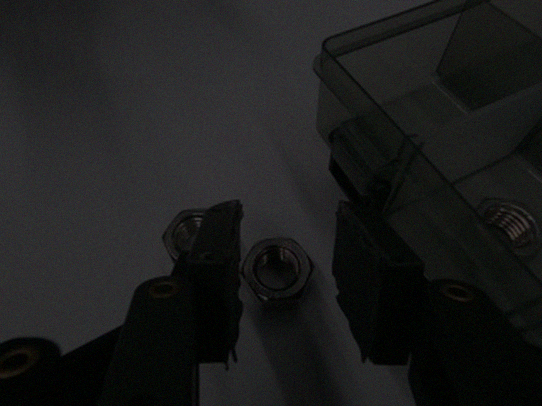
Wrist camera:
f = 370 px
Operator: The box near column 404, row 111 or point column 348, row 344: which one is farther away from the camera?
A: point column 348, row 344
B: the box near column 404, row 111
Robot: B: the box near column 404, row 111
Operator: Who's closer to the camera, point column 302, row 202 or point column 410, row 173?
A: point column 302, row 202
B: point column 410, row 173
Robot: B: point column 410, row 173
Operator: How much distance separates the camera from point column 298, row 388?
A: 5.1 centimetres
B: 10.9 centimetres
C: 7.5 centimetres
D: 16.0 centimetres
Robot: B: 10.9 centimetres
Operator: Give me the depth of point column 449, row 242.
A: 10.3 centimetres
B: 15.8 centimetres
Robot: A: 10.3 centimetres
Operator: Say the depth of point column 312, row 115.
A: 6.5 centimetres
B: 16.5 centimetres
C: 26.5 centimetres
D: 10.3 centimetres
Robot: B: 16.5 centimetres
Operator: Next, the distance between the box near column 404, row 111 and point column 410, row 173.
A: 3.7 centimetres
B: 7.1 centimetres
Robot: B: 7.1 centimetres
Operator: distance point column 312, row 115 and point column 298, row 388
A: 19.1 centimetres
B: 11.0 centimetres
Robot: B: 11.0 centimetres
